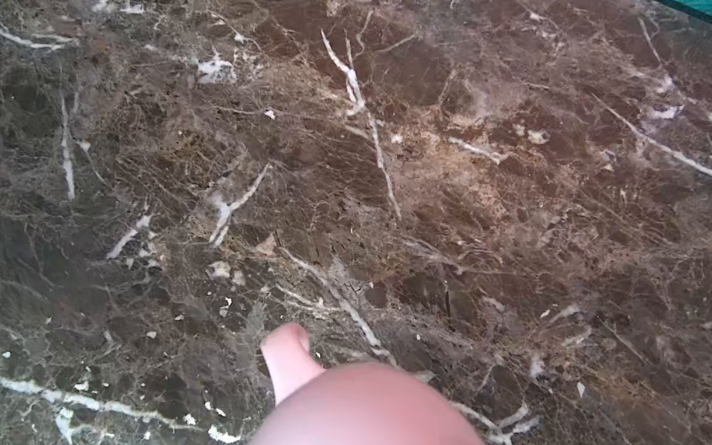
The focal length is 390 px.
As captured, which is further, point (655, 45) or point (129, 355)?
point (655, 45)

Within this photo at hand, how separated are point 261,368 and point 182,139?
174mm

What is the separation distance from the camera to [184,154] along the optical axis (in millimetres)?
306

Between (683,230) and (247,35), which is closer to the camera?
(683,230)

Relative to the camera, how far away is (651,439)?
23.4 centimetres

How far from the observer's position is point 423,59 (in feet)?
1.11

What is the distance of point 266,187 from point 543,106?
225 millimetres

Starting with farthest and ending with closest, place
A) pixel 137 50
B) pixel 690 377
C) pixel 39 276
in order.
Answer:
1. pixel 137 50
2. pixel 39 276
3. pixel 690 377

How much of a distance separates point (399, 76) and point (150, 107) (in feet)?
0.65

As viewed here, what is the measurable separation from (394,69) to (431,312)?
18.7 centimetres

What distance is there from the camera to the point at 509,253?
278 mm

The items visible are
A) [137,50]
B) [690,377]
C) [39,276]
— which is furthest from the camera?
[137,50]

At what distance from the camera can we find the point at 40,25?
1.142ft

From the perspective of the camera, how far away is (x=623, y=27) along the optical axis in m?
0.35

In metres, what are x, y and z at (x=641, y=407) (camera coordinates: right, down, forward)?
(0.185, 0.112, 0.241)

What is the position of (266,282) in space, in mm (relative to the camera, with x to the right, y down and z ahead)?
(-62, 40, 270)

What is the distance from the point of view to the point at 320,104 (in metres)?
0.32

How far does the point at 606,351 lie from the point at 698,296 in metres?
0.08

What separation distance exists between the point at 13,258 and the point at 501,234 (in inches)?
13.59

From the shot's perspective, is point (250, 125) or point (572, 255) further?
point (250, 125)

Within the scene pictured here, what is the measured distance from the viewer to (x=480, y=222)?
0.29m

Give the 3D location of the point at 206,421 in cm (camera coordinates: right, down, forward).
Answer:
(-9.4, 11.8, 23.7)

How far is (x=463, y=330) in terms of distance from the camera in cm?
25.9
